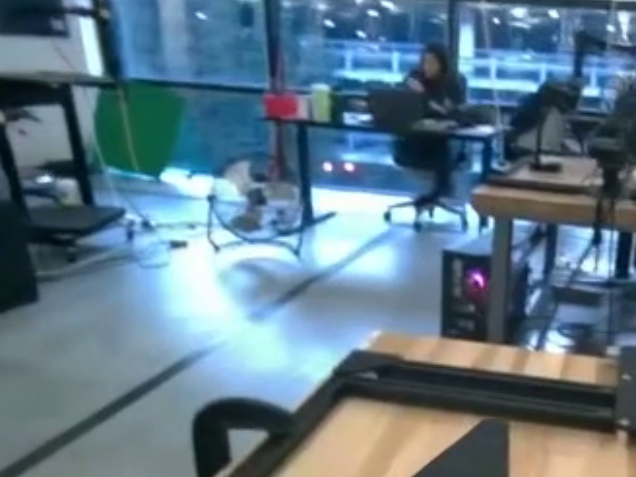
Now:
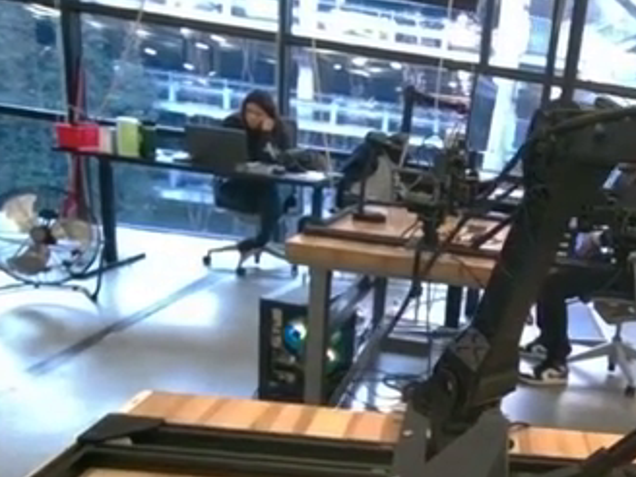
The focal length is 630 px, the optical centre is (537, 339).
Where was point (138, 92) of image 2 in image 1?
[320, 62]
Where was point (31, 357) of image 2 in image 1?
[252, 305]
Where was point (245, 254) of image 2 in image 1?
[420, 210]
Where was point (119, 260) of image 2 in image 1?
[314, 218]
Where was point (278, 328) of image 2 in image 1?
[458, 278]
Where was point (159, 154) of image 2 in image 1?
[347, 117]
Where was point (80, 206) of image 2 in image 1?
[282, 170]
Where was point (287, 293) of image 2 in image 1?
[467, 245]
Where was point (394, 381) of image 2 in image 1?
[569, 329]
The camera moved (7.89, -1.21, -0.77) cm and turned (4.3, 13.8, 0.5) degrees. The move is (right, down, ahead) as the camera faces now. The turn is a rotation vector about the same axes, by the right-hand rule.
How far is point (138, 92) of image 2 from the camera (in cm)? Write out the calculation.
Match in image 1: (320, 62)
Lens distortion: small
Corrected for the turn = (320, 62) rotated by (-4.3, -13.8, -0.5) degrees = (139, 90)
Parallax in y = 90 − 92 = -2 px, too small to triangulate
Estimated depth ≈ 413.1 cm
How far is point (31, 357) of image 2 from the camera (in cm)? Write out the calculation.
Match in image 1: (252, 305)
Lens distortion: too large to triangulate
Estimated depth ≈ 278.2 cm
